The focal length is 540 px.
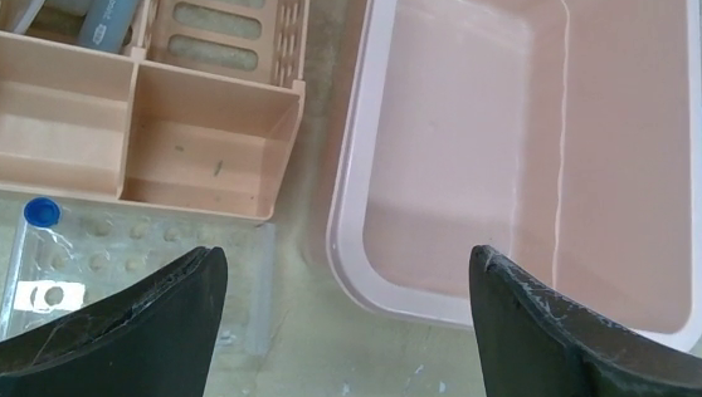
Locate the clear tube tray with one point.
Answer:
(128,239)

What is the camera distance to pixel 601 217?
34.9cm

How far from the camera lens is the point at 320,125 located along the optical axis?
380 mm

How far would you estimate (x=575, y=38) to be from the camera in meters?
0.416

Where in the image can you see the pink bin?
(388, 112)

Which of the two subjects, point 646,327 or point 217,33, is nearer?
point 646,327

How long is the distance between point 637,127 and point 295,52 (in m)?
0.223

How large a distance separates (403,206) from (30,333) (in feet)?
1.020

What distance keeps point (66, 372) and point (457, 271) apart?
1.120 feet

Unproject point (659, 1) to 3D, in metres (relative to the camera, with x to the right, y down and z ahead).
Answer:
(0.206, -0.131, 0.342)

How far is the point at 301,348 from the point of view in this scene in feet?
1.153

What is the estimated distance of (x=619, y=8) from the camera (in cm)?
37.6

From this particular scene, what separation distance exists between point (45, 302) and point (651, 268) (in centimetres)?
34.3

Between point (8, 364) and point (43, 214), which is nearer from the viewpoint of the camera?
point (8, 364)

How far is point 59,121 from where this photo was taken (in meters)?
0.298

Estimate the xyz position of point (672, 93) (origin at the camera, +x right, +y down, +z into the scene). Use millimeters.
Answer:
(198, -65, 319)

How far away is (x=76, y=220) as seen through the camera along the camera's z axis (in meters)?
0.318

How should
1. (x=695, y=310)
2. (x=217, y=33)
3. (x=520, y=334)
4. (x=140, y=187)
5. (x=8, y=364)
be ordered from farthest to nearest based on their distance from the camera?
(x=217, y=33) → (x=140, y=187) → (x=695, y=310) → (x=520, y=334) → (x=8, y=364)

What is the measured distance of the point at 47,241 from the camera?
31.1 centimetres
